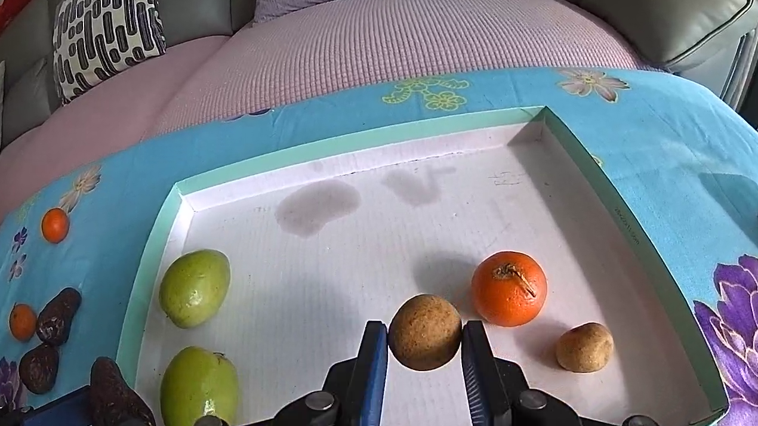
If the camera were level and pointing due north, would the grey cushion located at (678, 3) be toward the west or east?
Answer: east
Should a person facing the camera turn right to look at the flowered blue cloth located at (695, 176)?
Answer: no
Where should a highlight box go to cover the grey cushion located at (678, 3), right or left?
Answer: right
